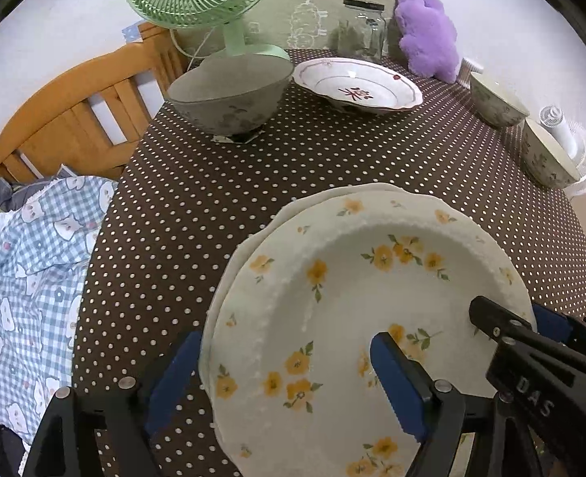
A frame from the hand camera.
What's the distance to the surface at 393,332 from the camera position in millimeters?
136

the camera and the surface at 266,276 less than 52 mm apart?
Nope.

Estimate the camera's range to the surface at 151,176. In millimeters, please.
229

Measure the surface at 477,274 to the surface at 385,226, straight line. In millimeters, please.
72

